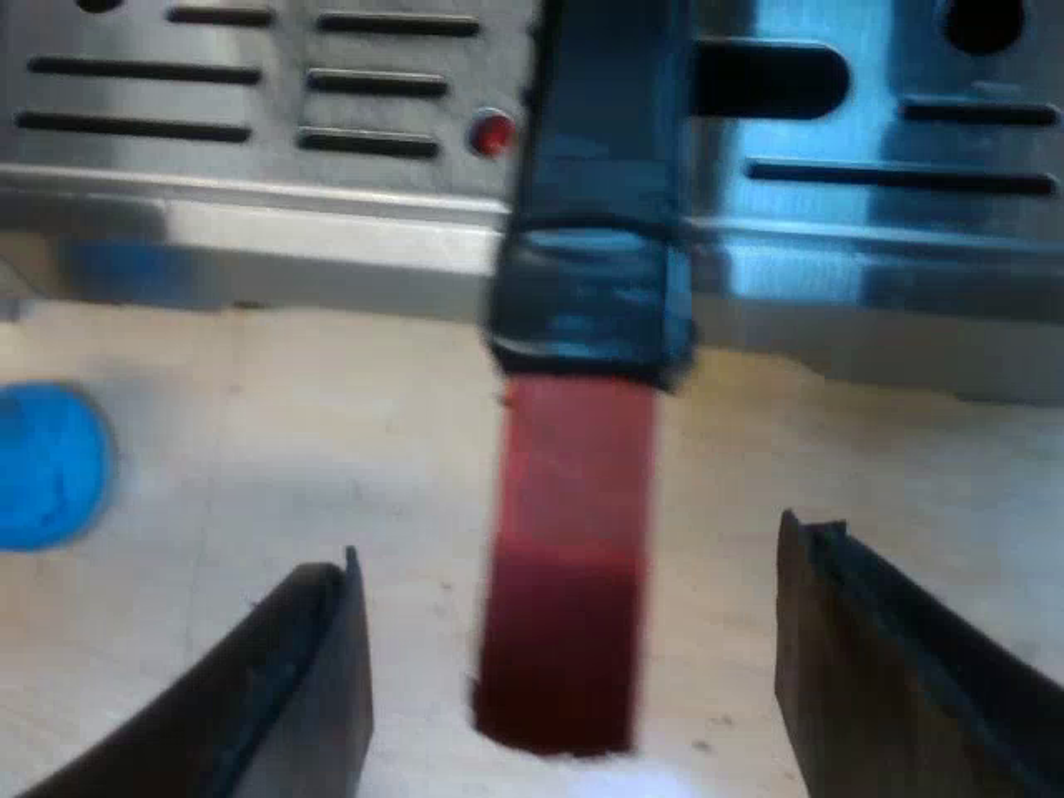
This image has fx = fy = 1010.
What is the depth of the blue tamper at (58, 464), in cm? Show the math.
Real span ≈ 4.9 cm
Edges: (58, 383), (58, 544)
Span in pixels = 544 − 383 = 161 px
Depth = focal length × real span ÷ span in pixels = 1010 × 4.9 ÷ 161 = 30.7 cm
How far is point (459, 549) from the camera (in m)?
0.284
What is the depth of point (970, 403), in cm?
26.9
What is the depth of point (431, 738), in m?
0.274
